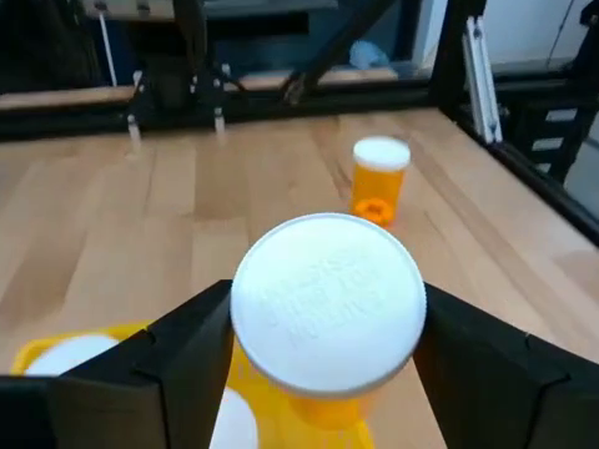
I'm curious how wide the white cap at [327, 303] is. about 4.4 cm
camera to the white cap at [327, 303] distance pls about 9.1 cm
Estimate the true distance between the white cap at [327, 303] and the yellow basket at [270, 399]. about 15.9 cm
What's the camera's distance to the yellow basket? about 22.8 cm
